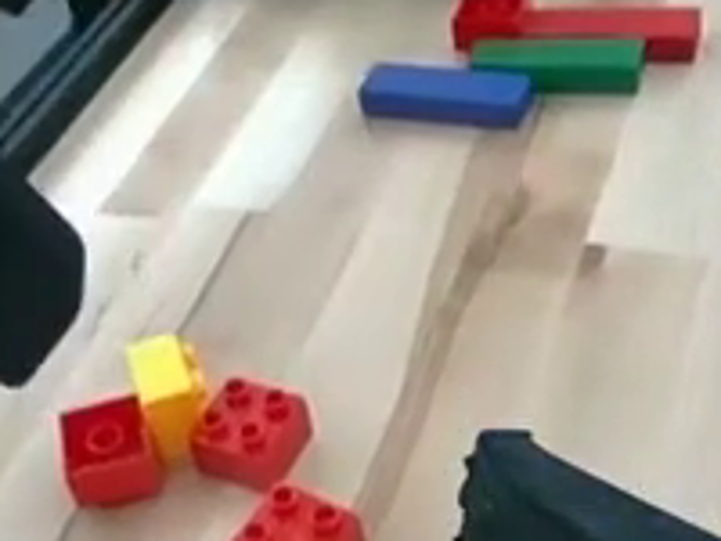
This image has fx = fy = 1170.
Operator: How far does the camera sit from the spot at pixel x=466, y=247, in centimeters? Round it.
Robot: 49 centimeters
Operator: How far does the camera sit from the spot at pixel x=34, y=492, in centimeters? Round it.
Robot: 42 centimeters
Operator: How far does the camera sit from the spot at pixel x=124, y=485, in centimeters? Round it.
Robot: 41 centimeters
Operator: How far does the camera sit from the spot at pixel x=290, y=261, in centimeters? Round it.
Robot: 50 centimeters
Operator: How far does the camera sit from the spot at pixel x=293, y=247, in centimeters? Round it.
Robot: 51 centimeters
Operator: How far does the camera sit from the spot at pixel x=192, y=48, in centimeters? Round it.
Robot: 65 centimeters
